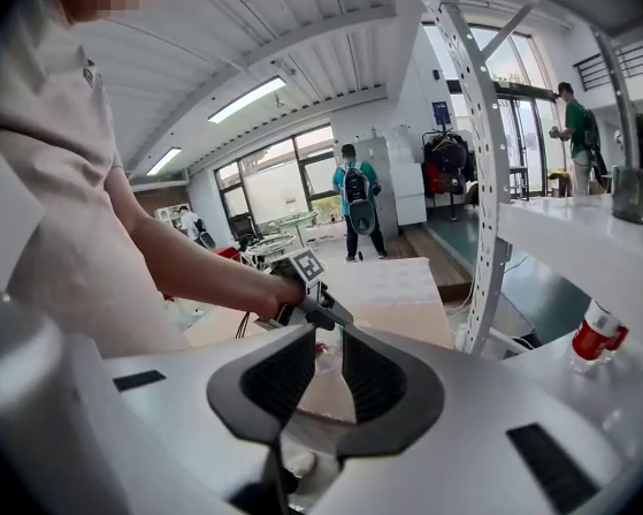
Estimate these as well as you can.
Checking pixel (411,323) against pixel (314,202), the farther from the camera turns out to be pixel (314,202).
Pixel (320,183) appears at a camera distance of 3.70 meters.
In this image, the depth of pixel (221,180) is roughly 4.28 meters.
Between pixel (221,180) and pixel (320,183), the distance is 2.90 meters.
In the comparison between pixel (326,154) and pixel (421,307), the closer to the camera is pixel (421,307).
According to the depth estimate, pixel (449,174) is 2.13 meters from the camera.
